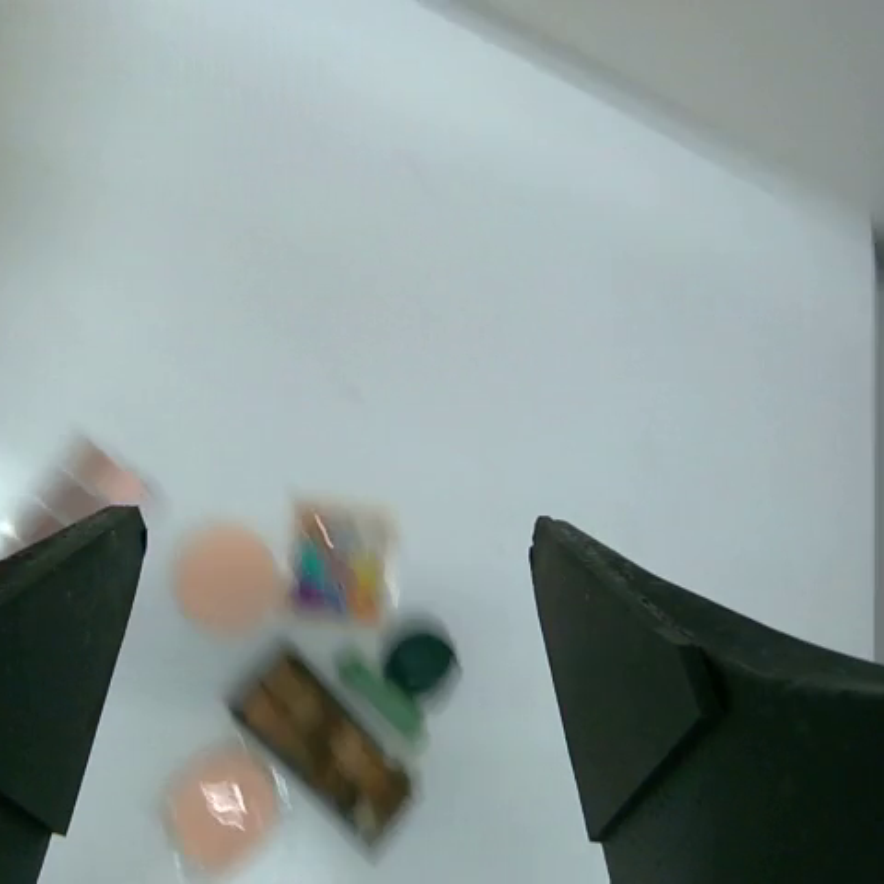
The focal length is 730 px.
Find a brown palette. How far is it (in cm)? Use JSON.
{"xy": [284, 704], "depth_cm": 42.1}
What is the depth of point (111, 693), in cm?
38.8
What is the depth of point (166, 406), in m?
0.419
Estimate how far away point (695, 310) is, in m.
0.620
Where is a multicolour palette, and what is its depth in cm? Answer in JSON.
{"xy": [343, 542], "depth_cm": 45.2}
